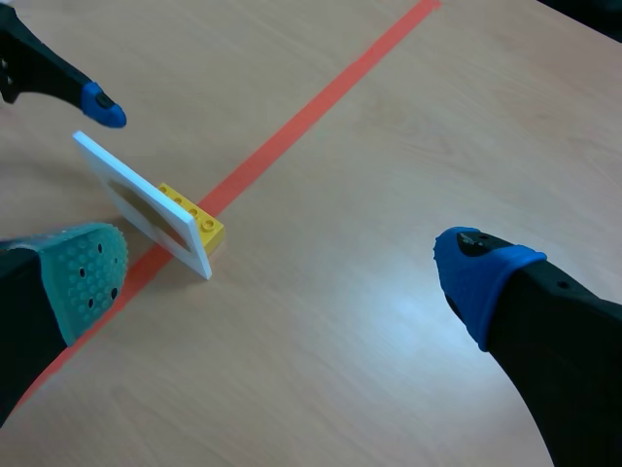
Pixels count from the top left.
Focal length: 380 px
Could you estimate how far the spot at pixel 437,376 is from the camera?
28.3 cm
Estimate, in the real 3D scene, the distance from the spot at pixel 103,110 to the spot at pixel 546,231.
37.1 cm
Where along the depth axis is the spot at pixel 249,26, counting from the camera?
41.3 cm
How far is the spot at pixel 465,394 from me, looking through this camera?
28.0 cm
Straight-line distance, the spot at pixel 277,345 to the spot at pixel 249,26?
33.8 cm
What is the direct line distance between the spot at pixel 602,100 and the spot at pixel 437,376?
36.4 cm
